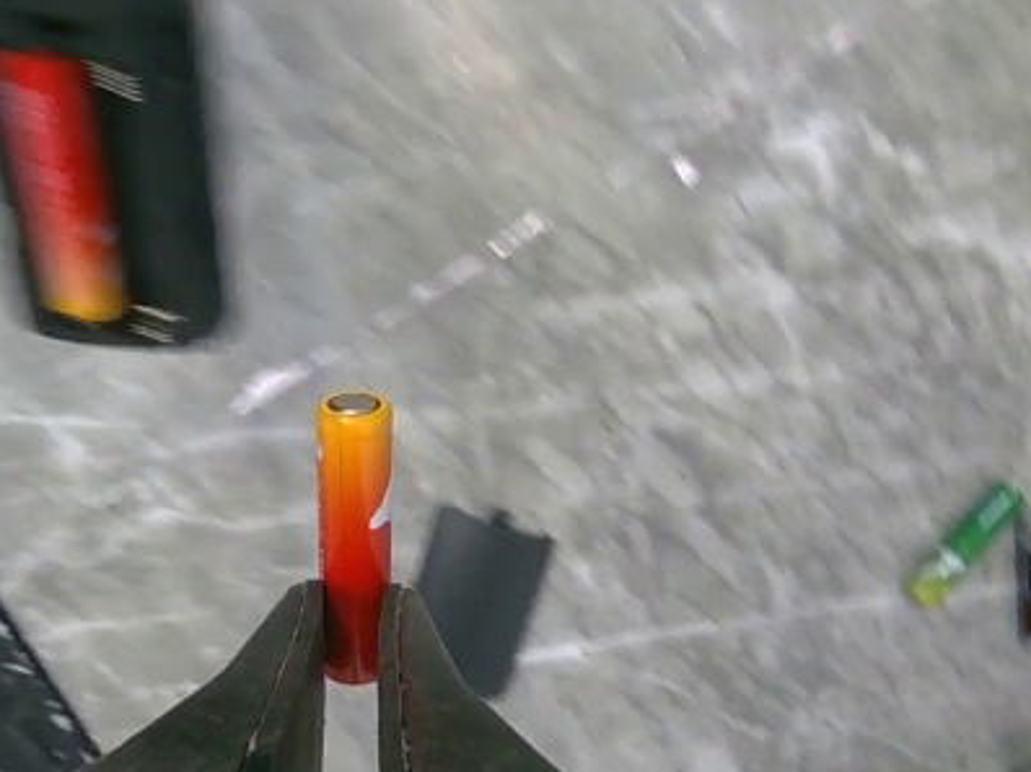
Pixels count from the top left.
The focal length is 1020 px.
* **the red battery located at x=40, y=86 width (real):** 0.014 m
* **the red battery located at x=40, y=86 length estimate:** 0.042 m
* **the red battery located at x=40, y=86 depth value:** 0.145 m
